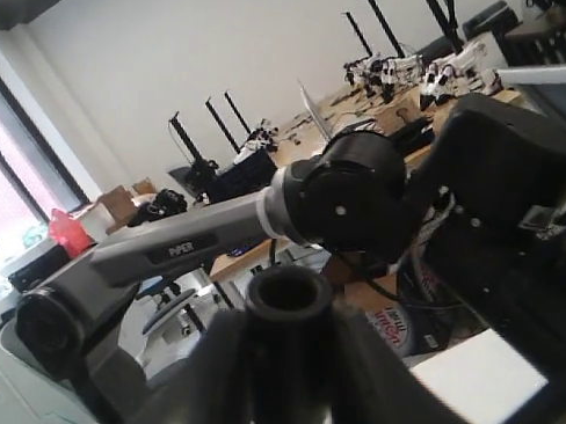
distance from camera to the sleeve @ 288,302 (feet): 0.4
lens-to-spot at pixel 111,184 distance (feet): 18.3
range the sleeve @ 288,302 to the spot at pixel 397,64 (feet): 10.9
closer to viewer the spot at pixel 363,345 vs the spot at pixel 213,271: spot at pixel 363,345
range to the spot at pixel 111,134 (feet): 18.4
